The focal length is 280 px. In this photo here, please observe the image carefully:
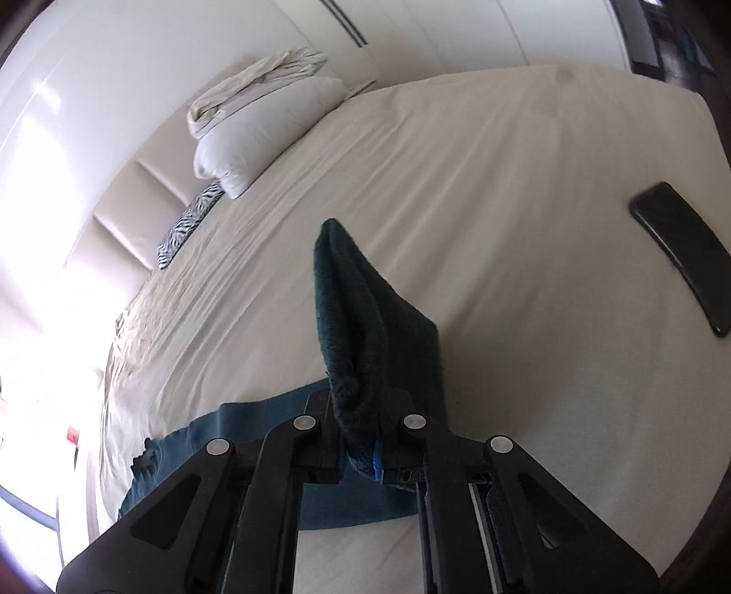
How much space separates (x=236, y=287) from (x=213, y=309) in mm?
79

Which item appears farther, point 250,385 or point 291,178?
point 291,178

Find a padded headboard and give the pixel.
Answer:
[124, 215]

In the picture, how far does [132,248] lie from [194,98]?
1.049m

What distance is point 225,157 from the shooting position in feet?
2.808

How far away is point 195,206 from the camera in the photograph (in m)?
1.284

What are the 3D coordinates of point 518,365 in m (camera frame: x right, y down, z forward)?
(0.104, 0.049, 0.163)

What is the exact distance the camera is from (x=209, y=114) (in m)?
0.813

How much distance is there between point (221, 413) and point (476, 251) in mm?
340

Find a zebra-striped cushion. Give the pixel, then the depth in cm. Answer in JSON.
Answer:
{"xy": [188, 224], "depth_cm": 126.7}

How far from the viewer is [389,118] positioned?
0.576 m

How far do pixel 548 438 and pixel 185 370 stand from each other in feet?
1.835

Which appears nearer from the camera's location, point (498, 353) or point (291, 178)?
point (498, 353)

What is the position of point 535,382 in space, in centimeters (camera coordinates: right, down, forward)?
(11.1, 5.8, 15.0)

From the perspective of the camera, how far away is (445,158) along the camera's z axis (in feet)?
1.149

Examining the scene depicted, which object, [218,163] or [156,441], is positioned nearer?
[156,441]

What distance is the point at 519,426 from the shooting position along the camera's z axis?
0.140m

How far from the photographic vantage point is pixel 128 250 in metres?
1.346

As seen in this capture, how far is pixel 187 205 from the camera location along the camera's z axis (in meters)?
1.464
